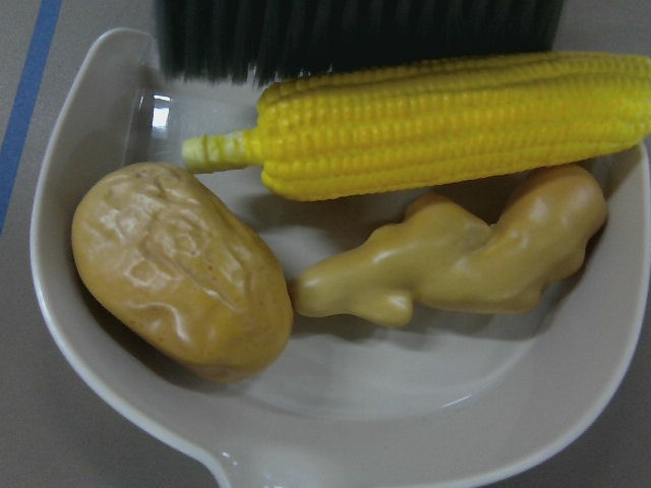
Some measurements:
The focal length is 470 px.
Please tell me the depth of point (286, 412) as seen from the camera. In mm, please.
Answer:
195 mm
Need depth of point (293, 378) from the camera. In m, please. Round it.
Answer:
0.20 m
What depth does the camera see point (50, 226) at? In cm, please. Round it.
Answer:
17 cm
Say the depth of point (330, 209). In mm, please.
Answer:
215 mm
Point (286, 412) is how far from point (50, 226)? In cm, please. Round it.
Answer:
12 cm
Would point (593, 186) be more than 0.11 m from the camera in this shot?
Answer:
Yes
